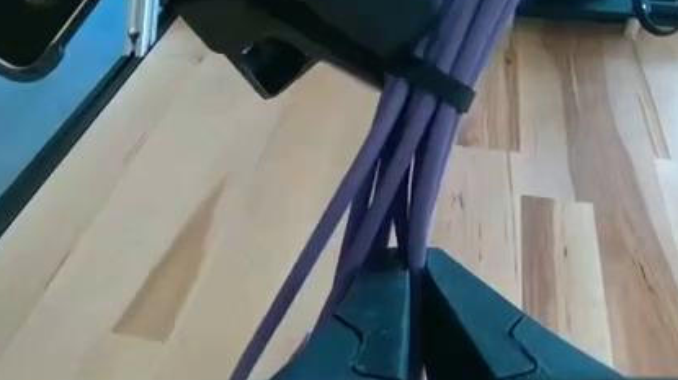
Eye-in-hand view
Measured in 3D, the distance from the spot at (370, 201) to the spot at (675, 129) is 355 mm.
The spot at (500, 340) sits 67 mm from the camera.
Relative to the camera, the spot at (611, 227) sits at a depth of 312 mm.
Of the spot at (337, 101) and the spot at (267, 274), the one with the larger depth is the spot at (337, 101).
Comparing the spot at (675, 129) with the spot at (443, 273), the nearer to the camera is the spot at (443, 273).
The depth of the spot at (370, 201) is 103 mm.
